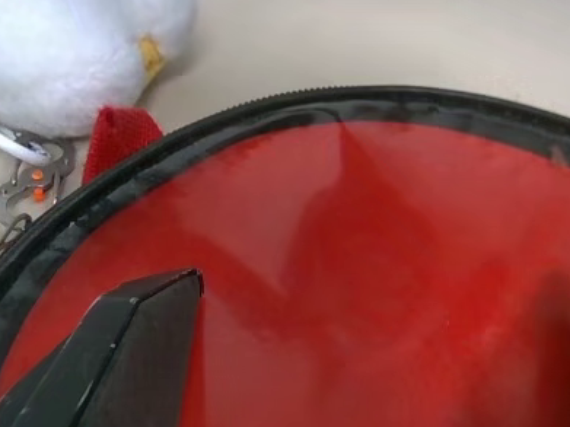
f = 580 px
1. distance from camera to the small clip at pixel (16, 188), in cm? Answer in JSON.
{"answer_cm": 14.9}
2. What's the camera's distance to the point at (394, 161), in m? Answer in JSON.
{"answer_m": 0.132}
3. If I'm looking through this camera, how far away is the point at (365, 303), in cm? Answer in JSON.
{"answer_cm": 11.0}
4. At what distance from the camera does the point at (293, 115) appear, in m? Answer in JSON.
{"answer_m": 0.139}
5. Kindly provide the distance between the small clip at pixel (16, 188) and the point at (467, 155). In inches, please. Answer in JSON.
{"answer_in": 4.3}
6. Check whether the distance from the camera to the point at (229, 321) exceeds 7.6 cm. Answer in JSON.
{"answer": true}
